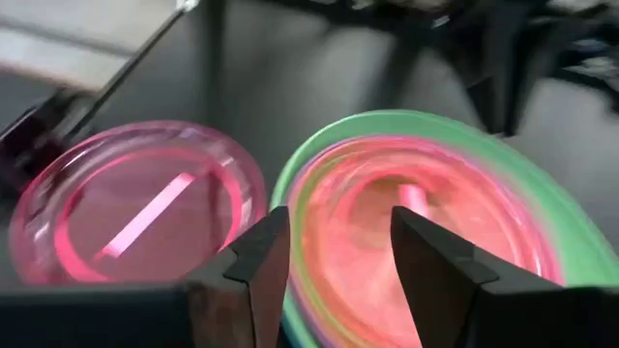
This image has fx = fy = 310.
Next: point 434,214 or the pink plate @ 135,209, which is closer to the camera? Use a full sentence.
In this photo, of point 434,214 and the pink plate @ 135,209, the one closer to the camera is the pink plate @ 135,209.
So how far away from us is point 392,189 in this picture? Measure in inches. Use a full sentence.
The distance from the camera to point 392,189 is 10.7 in.
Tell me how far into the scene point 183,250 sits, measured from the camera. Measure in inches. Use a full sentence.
The z-distance from the camera to point 183,250 is 8.5 in.
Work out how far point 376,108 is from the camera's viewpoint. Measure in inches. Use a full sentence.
In this image, the depth of point 376,108 is roughly 14.8 in.
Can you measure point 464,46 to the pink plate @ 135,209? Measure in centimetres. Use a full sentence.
The vector from point 464,46 to the pink plate @ 135,209 has a length of 26.4 cm.
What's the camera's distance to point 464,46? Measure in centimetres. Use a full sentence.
Point 464,46 is at a depth of 21.8 cm.
